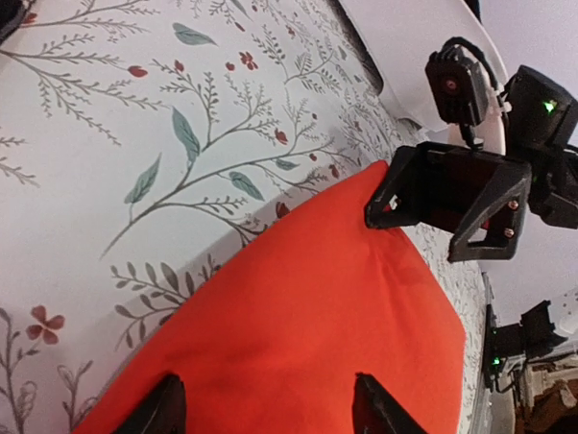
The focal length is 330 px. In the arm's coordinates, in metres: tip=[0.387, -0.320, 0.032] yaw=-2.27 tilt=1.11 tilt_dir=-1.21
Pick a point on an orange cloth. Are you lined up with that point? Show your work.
Orange cloth: at (329, 300)
Going straight down, the gripper lands at: (229, 387)
Gap right in the image ≈ 0.062 m
Gap up in the image ≈ 0.042 m
Image right, in the arm's axes = (cos(yaw), sin(yaw)) = (cos(-2.27), sin(-2.27)) = (-0.644, -0.765)
Image up, in the arm's axes = (-sin(yaw), cos(yaw)) = (0.765, -0.644)
Move = gap right · image right + gap up · image up = 0.062 · (-0.644, -0.765) + 0.042 · (0.765, -0.644) = (-0.008, -0.074) m
Goal = tip + move = (0.387, -0.320) + (-0.008, -0.074) = (0.379, -0.394) m
Length of the move = √((-0.008)² + (-0.074)²) = 0.074 m
Lined up (within 0.02 m)? 0.074 ≥ 0.02, so no
